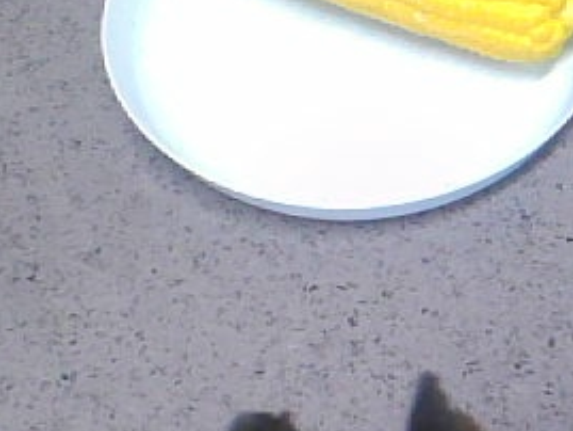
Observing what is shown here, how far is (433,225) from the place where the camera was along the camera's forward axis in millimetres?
342

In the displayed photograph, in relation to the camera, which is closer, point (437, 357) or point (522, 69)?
point (437, 357)

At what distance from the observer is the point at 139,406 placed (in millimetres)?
319

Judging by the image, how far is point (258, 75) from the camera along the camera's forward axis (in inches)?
15.11

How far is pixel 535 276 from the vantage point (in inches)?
12.84

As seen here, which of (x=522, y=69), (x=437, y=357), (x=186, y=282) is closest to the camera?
(x=437, y=357)

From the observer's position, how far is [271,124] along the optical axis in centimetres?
36.9

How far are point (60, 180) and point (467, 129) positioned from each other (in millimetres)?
143

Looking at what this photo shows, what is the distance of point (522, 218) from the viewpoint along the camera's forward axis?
33.9cm

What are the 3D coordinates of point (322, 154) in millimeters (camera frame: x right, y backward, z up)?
(13, -359, 21)

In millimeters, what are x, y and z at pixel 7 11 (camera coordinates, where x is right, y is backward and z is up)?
(-109, -424, 80)

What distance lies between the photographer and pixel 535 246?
0.332m

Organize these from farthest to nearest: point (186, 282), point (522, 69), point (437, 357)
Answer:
1. point (522, 69)
2. point (186, 282)
3. point (437, 357)

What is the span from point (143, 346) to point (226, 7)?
0.470 feet

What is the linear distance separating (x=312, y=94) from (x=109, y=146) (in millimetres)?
74

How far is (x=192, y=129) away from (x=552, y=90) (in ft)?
0.413

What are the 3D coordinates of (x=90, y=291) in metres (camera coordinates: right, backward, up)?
(-0.063, -0.344, -0.025)

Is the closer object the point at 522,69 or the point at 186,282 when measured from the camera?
the point at 186,282

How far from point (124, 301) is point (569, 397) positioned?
0.469ft

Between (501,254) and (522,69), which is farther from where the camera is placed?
(522,69)

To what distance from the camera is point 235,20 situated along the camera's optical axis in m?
0.401

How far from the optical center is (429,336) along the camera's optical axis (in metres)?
0.319

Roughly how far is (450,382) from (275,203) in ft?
0.259
